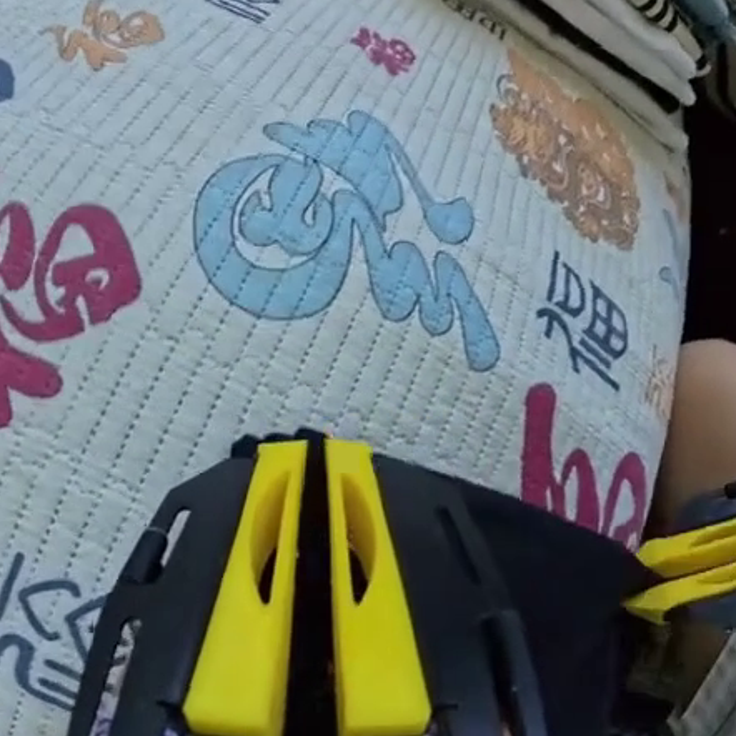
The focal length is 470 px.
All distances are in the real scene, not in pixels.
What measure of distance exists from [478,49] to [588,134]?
0.135 m

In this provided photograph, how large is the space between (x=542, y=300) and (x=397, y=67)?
0.679 feet

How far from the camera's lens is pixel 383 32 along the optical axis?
1.102ft

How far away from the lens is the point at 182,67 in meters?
0.251

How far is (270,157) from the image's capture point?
256mm

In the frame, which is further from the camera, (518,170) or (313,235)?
(518,170)

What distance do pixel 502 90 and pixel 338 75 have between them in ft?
0.532

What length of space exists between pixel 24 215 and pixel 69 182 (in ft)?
0.097

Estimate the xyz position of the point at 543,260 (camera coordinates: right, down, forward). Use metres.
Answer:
(0.127, -0.079, 0.326)

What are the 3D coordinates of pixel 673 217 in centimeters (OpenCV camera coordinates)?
(34.9, -18.0, 46.5)

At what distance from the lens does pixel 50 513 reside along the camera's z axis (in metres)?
0.165

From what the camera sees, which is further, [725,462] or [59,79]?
[725,462]

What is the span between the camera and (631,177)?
1.429 ft

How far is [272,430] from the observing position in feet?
0.701

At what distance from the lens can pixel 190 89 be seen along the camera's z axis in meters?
0.248

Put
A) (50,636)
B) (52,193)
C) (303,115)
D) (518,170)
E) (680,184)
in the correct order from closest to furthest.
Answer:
1. (50,636)
2. (52,193)
3. (303,115)
4. (518,170)
5. (680,184)

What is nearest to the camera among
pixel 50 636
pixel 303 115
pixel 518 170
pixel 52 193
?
pixel 50 636

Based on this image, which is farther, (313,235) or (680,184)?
(680,184)

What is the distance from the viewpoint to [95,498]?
0.175m

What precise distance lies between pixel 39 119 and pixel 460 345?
279mm

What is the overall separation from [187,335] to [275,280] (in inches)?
2.13

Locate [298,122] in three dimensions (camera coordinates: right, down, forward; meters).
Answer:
(-0.039, -0.155, 0.272)

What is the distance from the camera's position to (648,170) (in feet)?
1.522
